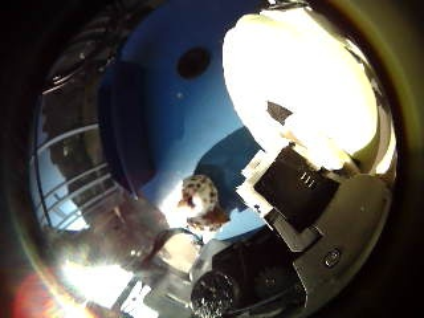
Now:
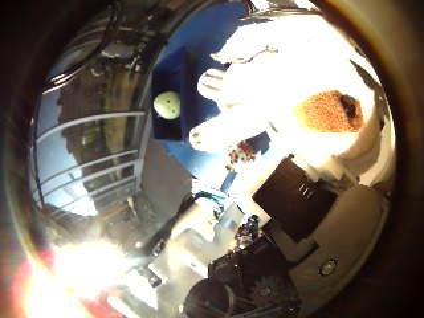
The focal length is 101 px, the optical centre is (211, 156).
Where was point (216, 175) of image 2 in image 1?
hidden
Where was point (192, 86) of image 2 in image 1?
[139, 112]
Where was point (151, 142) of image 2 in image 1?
hidden
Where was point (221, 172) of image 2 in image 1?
hidden
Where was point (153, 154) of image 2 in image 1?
hidden
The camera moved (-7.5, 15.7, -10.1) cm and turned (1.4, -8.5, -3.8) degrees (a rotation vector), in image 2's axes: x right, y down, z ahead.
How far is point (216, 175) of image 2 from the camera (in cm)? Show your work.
Same point in image 1: hidden, so can't triangulate
Depth by eye ≈ 44.0 cm
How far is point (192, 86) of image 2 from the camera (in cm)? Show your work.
Same point in image 1: (139, 112)
Lens distortion: too large to triangulate
Depth by eye ≈ 35.3 cm
